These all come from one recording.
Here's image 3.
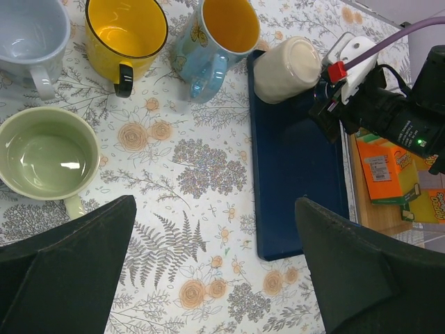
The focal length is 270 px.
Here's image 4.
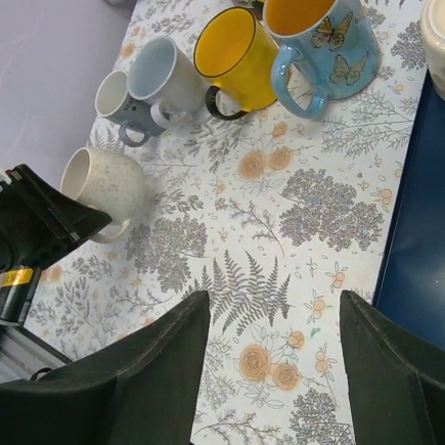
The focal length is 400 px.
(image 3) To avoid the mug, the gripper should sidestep right.
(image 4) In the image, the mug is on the right.
